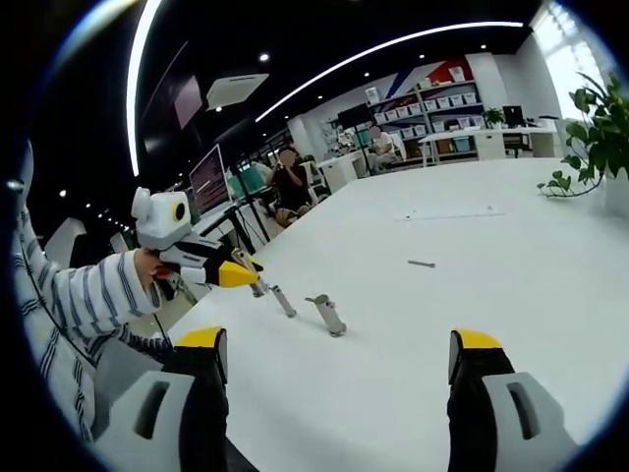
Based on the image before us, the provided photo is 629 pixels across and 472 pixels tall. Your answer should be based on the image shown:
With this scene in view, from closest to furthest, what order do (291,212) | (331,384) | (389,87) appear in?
(331,384) < (291,212) < (389,87)

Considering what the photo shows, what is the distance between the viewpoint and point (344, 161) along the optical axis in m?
3.483

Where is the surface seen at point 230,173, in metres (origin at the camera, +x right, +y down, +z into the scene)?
(-0.991, -0.683, 1.878)

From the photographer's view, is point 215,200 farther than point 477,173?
Yes

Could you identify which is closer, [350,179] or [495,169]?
[495,169]

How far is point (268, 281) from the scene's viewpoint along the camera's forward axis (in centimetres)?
48.2

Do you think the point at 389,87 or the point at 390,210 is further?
the point at 389,87

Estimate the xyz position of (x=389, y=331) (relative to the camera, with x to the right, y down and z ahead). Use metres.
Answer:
(0.079, 0.117, 0.242)

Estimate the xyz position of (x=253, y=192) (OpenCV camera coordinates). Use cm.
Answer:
(-71.7, -46.4, 187.0)

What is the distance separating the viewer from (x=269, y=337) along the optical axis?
30.8 centimetres

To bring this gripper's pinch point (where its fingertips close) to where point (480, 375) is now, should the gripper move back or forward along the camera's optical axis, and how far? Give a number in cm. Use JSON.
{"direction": "back", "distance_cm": 5.3}

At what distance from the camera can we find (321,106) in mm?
5338

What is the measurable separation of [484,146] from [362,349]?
2.785m

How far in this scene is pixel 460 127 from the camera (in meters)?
3.472

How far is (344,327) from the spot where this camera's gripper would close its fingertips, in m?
0.158

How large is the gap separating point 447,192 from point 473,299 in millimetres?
449

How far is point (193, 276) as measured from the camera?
0.203 metres

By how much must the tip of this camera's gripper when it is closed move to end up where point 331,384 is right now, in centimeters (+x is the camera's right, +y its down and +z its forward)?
(0.0, 10.5, 7.5)

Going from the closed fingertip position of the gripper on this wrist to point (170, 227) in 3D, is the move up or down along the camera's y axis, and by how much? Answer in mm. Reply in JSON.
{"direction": "up", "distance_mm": 78}

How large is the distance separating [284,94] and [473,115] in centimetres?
431.2

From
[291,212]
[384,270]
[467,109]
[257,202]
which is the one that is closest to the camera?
[384,270]

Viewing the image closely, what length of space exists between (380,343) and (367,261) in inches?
7.80

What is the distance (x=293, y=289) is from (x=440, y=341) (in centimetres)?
29.7

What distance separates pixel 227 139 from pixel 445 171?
186.4 cm

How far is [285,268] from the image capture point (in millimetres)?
508

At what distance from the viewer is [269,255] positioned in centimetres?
63.1

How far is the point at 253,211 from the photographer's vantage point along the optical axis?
1934 mm
